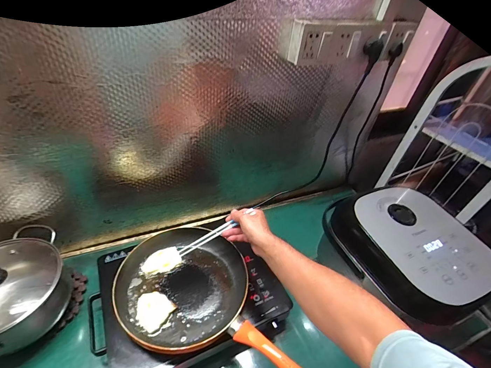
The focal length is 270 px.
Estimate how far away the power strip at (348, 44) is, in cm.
65.5
